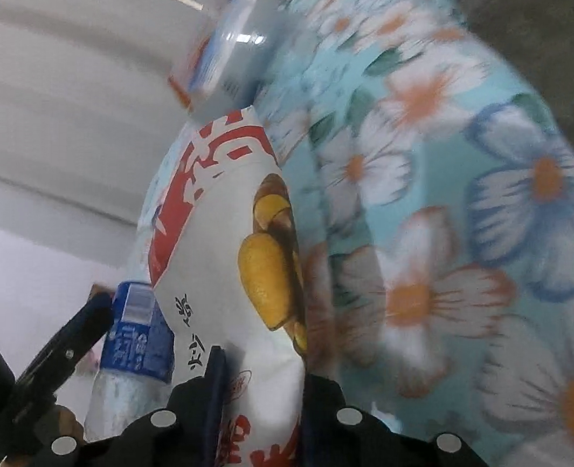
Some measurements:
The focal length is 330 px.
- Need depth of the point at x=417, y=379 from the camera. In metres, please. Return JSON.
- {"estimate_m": 0.097}
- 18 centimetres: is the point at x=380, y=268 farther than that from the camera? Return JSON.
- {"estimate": false}
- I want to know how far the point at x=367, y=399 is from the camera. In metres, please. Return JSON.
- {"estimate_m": 0.108}
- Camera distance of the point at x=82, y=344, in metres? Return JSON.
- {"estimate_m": 0.168}
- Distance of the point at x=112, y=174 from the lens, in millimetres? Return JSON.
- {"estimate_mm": 1331}
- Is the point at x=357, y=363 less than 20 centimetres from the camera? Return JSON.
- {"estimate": true}
